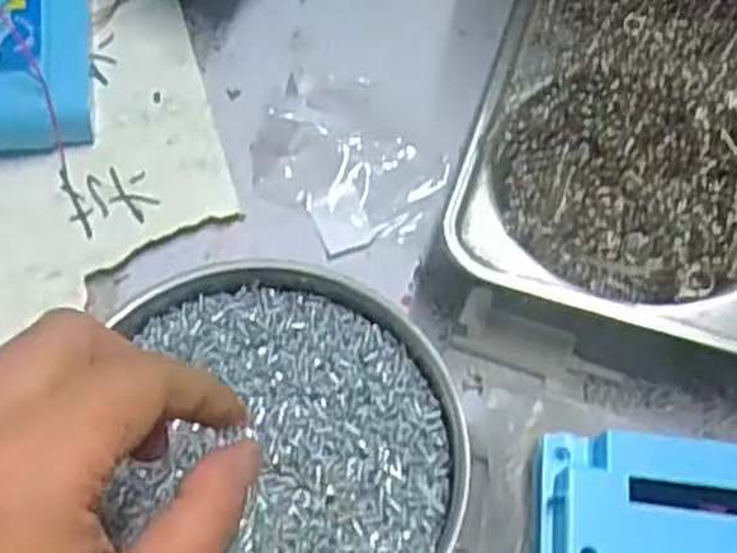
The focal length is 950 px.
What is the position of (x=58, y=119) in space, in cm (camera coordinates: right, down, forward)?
(-12.2, -6.2, 37.1)

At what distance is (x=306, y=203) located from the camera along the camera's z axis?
14.68 inches

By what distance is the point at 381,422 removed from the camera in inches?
12.60

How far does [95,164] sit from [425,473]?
179mm

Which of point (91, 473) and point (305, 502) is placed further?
point (305, 502)

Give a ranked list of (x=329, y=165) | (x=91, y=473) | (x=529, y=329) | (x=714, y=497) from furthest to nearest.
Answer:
(x=329, y=165), (x=529, y=329), (x=714, y=497), (x=91, y=473)

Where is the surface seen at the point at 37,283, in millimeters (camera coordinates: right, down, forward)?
(-124, 3, 350)

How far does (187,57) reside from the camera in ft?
1.31

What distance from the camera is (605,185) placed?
12.84 inches

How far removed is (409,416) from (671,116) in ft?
0.45

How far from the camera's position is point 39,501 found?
0.20 m

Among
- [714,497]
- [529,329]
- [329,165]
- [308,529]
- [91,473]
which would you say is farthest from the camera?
[329,165]

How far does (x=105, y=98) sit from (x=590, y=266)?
0.683ft

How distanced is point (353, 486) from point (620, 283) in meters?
0.11

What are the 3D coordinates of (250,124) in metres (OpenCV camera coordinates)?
(-0.048, -0.062, 0.387)

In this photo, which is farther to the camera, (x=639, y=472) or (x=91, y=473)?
(x=639, y=472)

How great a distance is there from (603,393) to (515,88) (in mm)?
114

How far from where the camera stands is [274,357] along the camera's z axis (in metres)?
0.33

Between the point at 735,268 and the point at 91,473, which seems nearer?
the point at 91,473

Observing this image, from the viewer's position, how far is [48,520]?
0.20 meters

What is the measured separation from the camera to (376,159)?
381 millimetres

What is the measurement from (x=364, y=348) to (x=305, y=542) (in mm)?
68

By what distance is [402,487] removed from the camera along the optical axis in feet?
1.02
